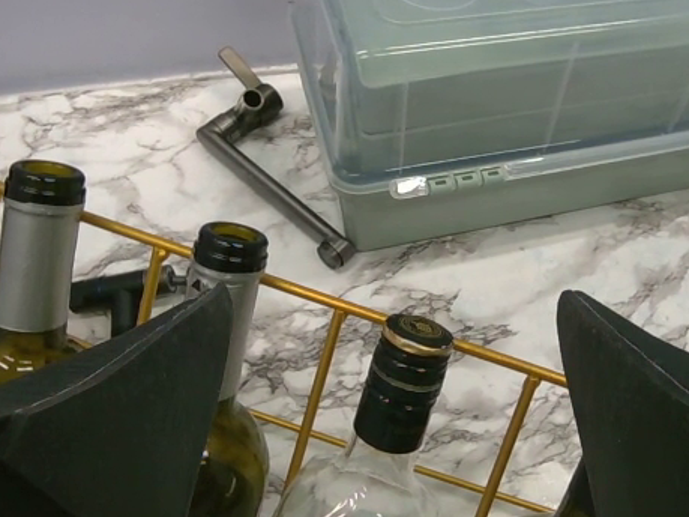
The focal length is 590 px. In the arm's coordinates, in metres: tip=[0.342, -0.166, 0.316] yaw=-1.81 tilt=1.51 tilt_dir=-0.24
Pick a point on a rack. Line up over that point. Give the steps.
Rack: pixel (533, 373)
Where the gripper would land: (378, 423)
Gap right in the image ≈ 0.061 m
Gap up in the image ≈ 0.022 m
Image right, in the arm's axes = (cos(yaw), sin(yaw)) = (cos(-1.81), sin(-1.81)) = (-0.237, -0.972)
Image up, in the arm's axes = (-sin(yaw), cos(yaw)) = (0.972, -0.237)
Move = gap right × image right + gap up × image up = 0.061 × (-0.237, -0.972) + 0.022 × (0.972, -0.237) = (0.007, -0.065) m
New position = tip + move = (0.342, -0.166) + (0.007, -0.065) = (0.349, -0.231) m
Length of the move = √(0.007² + (-0.065)²) = 0.065 m
Lined up before the move (within 0.02 m)? 0.065 ≥ 0.02, so no
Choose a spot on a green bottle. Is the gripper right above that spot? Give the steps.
Green bottle: pixel (230, 251)
Where the gripper would land: (378, 423)
Gap right in the image ≈ -0.060 m
Gap up in the image ≈ 0.052 m
Image right, in the arm's axes = (cos(yaw), sin(yaw)) = (cos(-1.81), sin(-1.81)) = (-0.237, -0.972)
Image up, in the arm's axes = (-sin(yaw), cos(yaw)) = (0.972, -0.237)
Move = gap right × image right + gap up × image up = -0.060 × (-0.237, -0.972) + 0.052 × (0.972, -0.237) = (0.065, 0.046) m
New position = tip + move = (0.342, -0.166) + (0.065, 0.046) = (0.407, -0.120) m
Length of the move = √(0.065² + 0.046²) = 0.080 m
Lined up (within 0.02 m)? 0.080 ≥ 0.02, so no
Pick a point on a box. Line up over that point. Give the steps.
Box: pixel (524, 50)
Where the gripper would land: (378, 423)
Gap right in the image ≈ 0.080 m
Gap up in the image ≈ 0.230 m
Image right, in the arm's axes = (cos(yaw), sin(yaw)) = (cos(-1.81), sin(-1.81)) = (-0.237, -0.972)
Image up, in the arm's axes = (-sin(yaw), cos(yaw)) = (0.972, -0.237)
Move = gap right × image right + gap up × image up = 0.080 × (-0.237, -0.972) + 0.230 × (0.972, -0.237) = (0.205, -0.132) m
New position = tip + move = (0.342, -0.166) + (0.205, -0.132) = (0.547, -0.298) m
Length of the move = √(0.205² + (-0.132)²) = 0.244 m
Lined up before the move (within 0.02 m)? 0.244 ≥ 0.02, so no
